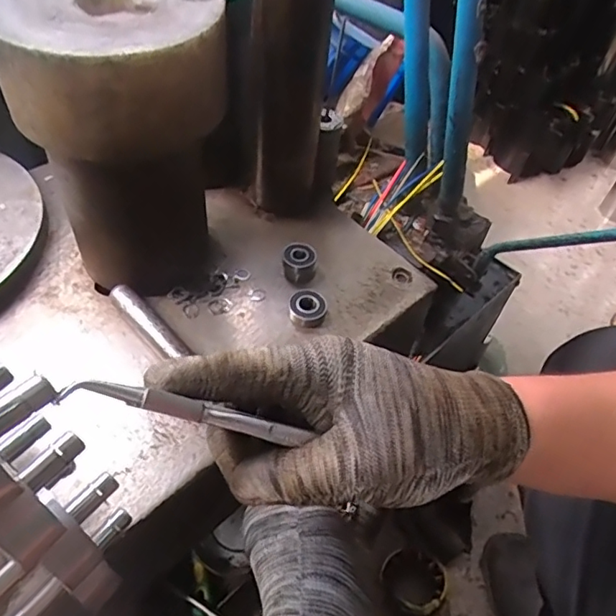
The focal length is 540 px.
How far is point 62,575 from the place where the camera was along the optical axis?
0.810 ft

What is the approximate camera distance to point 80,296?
0.461 m

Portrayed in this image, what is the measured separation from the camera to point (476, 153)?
1436 millimetres

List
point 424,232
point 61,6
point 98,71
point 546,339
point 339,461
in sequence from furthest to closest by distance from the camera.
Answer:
point 546,339, point 424,232, point 61,6, point 98,71, point 339,461

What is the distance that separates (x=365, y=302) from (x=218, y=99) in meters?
0.211

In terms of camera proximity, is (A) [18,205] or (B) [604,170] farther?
(B) [604,170]

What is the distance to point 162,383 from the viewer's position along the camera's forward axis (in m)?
0.232

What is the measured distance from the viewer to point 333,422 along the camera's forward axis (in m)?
0.242

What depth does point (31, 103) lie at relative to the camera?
0.321 m

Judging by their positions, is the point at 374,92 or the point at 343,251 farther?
the point at 374,92

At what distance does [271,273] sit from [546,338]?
2.526 feet

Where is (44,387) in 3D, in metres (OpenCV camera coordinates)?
(-0.096, 0.029, 0.196)

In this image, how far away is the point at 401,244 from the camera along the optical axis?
2.163 feet

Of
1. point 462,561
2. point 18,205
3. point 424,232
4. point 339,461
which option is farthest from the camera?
point 462,561

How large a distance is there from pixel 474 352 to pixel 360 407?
0.750 m

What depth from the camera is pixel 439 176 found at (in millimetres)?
631

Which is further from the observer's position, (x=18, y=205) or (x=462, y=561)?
(x=462, y=561)

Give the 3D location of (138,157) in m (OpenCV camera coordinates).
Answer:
(-0.114, -0.101, 0.360)

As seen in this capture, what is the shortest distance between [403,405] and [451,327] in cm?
50.7

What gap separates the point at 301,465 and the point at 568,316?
1041 mm

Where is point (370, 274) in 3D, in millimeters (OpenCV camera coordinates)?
(59, -31, 504)

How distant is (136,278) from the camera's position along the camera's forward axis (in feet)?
1.473

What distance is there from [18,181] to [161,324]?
230 mm
